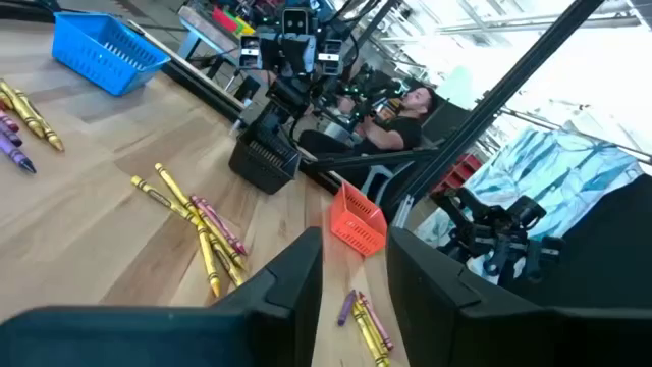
<question>Scanning the photo from its right edge to its left, does the centre come before or after the yellow Crayola crayon located at column 209, row 258?</question>
<answer>before</answer>
<question>Which way, left or right in the image, would the red crayon located at column 363, row 299 be shoved if the yellow Crayola crayon located at column 209, row 258 were pushed straight into it?</question>
<answer>right</answer>
